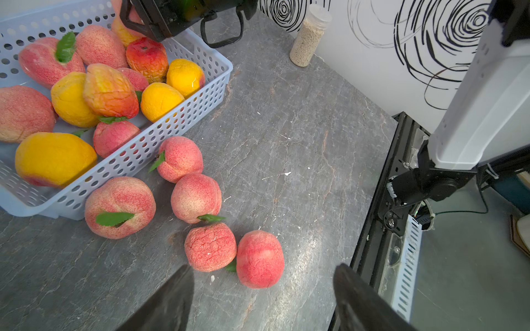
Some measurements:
<question>To get the orange-yellow peach at <109, 94> sliding away from the cracked pink peach at <210, 247>, which side of it do I hit, left or right, camera view?</question>
<answer>Right.</answer>
<question>Which side of the orange-yellow peach at <109, 94> is the inner side, facing the orange peach at <196, 197>, in the image, left or right?</question>
<answer>Right.</answer>
<question>In a y-up frame laid over the photo, is the y component of the offset vector from the cracked pink peach at <210, 247> toward the orange-yellow peach at <109, 94> negative or positive?</question>
<answer>Positive.</answer>
<question>Would an arrow drawn from the gripper pointing away from the orange peach at <196, 197> aim to the left or right?</question>
<answer>Right.</answer>
<question>If fog creeps into the image from the bottom edge, which of the orange peach at <196, 197> or the cracked pink peach at <210, 247> is swallowed first?</question>
<answer>The cracked pink peach.</answer>
